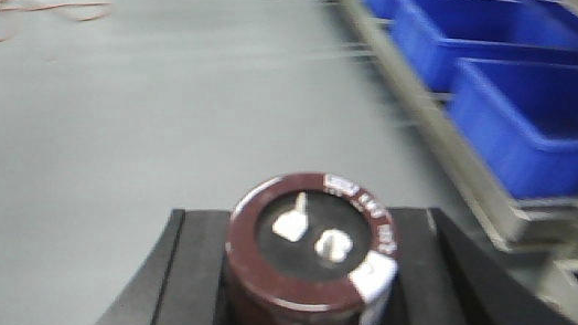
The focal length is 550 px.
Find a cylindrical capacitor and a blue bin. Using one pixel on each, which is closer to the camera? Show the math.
Cylindrical capacitor: pixel (311, 240), depth ≈ 10.3 cm
Blue bin: pixel (532, 98), depth ≈ 146.5 cm
Compare the depths: 10.3 < 146.5
Answer: cylindrical capacitor
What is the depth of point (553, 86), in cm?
146.0
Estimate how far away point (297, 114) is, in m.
1.922
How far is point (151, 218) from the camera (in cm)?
150.2
